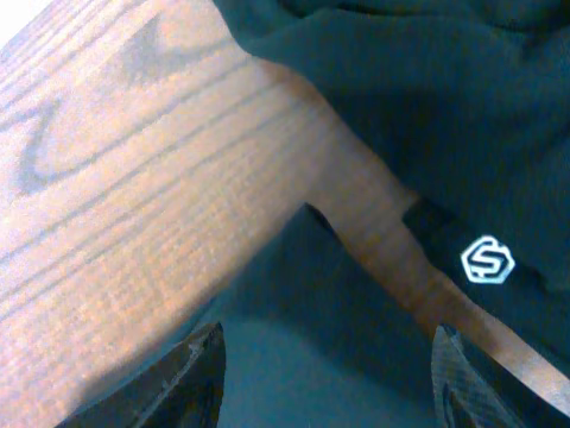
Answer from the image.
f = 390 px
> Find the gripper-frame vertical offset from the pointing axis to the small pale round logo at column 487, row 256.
Up by 0.005 m
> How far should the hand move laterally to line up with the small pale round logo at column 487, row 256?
Right by 0.052 m
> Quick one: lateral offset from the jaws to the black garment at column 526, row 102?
Right by 0.061 m
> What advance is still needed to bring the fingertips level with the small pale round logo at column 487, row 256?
About 0.038 m
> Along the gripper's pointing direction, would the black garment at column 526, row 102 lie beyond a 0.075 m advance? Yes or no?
No
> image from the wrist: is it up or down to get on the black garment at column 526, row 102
Up
